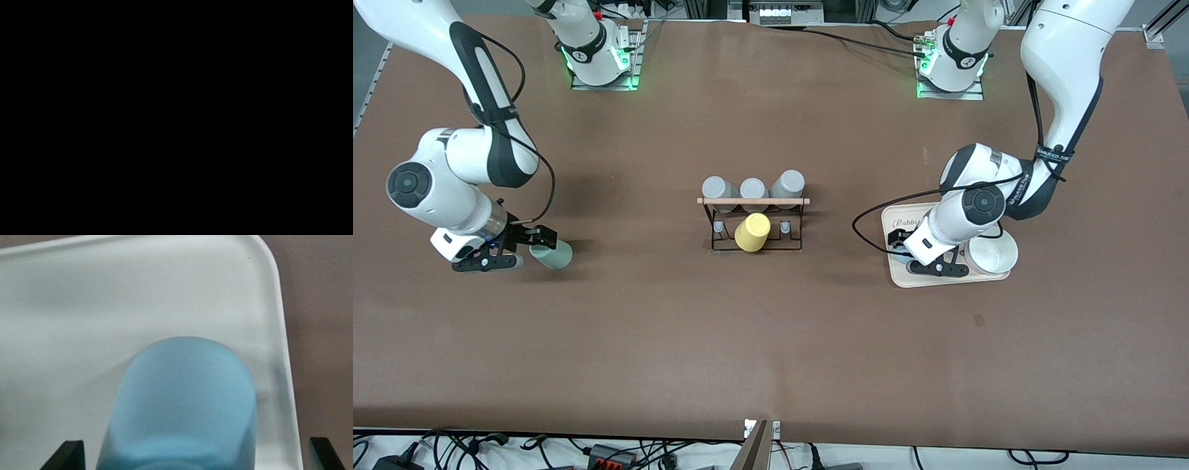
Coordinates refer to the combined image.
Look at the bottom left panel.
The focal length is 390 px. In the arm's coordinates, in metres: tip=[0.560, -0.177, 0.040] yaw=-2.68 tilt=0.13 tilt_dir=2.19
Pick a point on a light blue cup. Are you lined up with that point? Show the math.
Light blue cup: pixel (185, 446)
Going straight down, the gripper lands at: (198, 447)
Gap right in the picture ≈ -0.002 m
Gap up in the picture ≈ 0.025 m
Picture right, in the arm's axes = (cos(yaw), sin(yaw)) = (cos(-2.68), sin(-2.68)) = (-0.895, -0.445)
Picture up, in the arm's axes = (-sin(yaw), cos(yaw)) = (0.445, -0.895)
Move = gap right × picture right + gap up × picture up = -0.002 × (-0.895, -0.445) + 0.025 × (0.445, -0.895) = (0.013, -0.021) m
New position = tip + move = (0.560, -0.177) + (0.013, -0.021) = (0.573, -0.198) m
Distance to move = √(0.013² + (-0.021)²) = 0.025 m
Lined up (within 0.02 m)? 0.025 ≥ 0.02, so no
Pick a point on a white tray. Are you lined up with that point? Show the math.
White tray: pixel (51, 307)
Going straight down, the gripper lands at: (198, 447)
Gap right in the picture ≈ -0.076 m
Gap up in the picture ≈ 0.052 m
Picture right, in the arm's axes = (cos(yaw), sin(yaw)) = (cos(-2.68), sin(-2.68)) = (-0.895, -0.445)
Picture up, in the arm's axes = (-sin(yaw), cos(yaw)) = (0.445, -0.895)
Move = gap right × picture right + gap up × picture up = -0.076 × (-0.895, -0.445) + 0.052 × (0.445, -0.895) = (0.091, -0.013) m
New position = tip + move = (0.560, -0.177) + (0.091, -0.013) = (0.651, -0.190) m
Distance to move = √(0.091² + (-0.013)²) = 0.092 m
Lined up (within 0.02 m)? 0.092 ≥ 0.02, so no
